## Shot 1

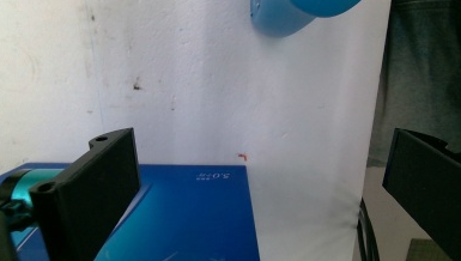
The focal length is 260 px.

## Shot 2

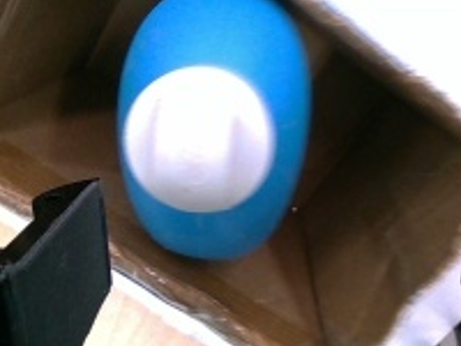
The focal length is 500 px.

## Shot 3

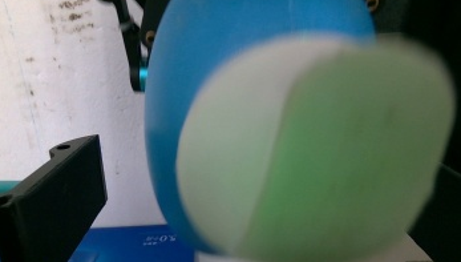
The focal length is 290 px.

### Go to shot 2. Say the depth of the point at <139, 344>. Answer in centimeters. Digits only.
36

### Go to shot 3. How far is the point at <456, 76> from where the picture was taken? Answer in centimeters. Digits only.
31

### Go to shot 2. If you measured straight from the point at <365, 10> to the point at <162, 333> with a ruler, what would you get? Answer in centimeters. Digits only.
25

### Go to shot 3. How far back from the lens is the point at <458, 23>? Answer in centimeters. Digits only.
31

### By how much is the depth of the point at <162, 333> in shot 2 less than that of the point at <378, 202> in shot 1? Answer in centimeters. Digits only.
66

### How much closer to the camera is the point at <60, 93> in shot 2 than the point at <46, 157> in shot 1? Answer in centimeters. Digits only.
6

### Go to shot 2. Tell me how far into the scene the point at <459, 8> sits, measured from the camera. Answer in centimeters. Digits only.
28

